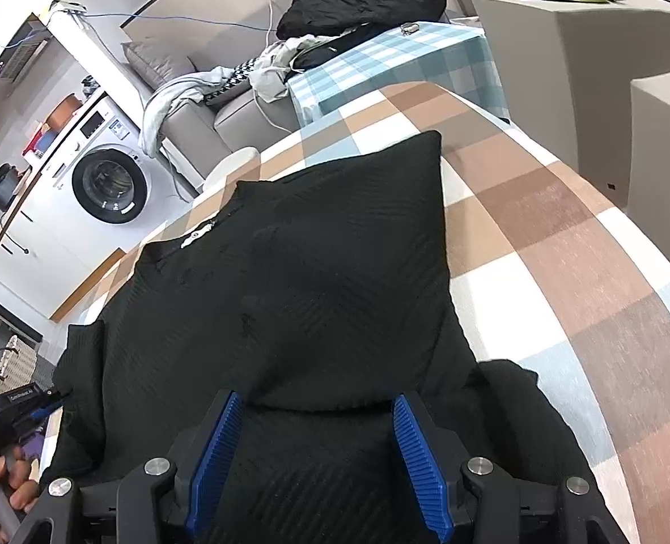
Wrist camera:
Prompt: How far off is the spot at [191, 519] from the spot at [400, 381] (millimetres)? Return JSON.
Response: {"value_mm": 130}

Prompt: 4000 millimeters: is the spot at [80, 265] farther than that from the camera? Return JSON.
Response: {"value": false}

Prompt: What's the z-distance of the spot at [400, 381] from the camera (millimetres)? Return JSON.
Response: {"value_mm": 169}

